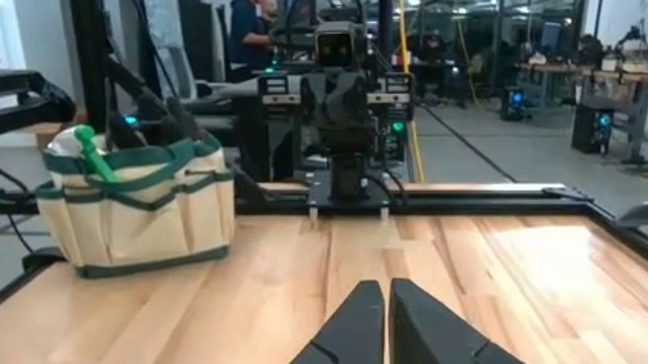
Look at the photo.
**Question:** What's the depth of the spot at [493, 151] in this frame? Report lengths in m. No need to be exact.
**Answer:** Approximately 5.03 metres.

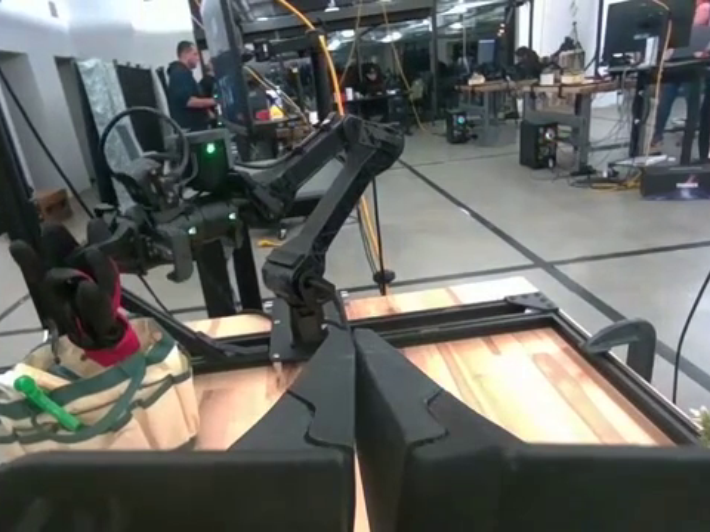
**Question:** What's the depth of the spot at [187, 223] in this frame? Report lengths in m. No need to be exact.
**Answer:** Approximately 0.53 metres.

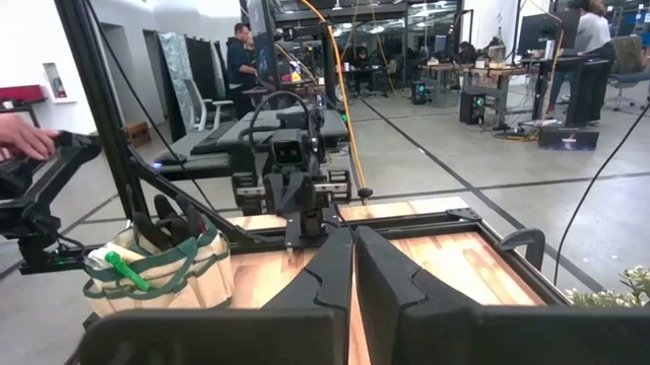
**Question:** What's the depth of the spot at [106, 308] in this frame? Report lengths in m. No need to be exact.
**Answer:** Approximately 0.47 metres.

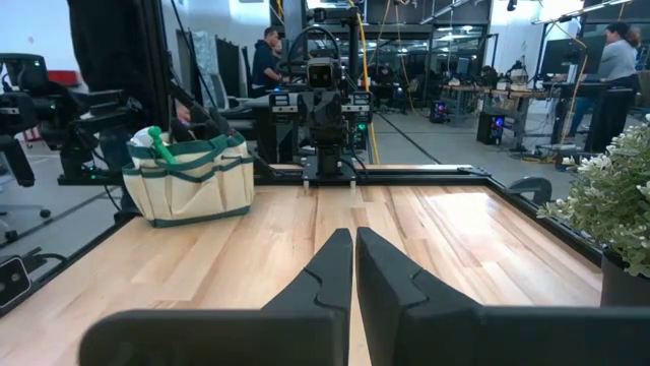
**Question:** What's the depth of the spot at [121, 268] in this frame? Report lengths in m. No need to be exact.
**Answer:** Approximately 0.44 metres.

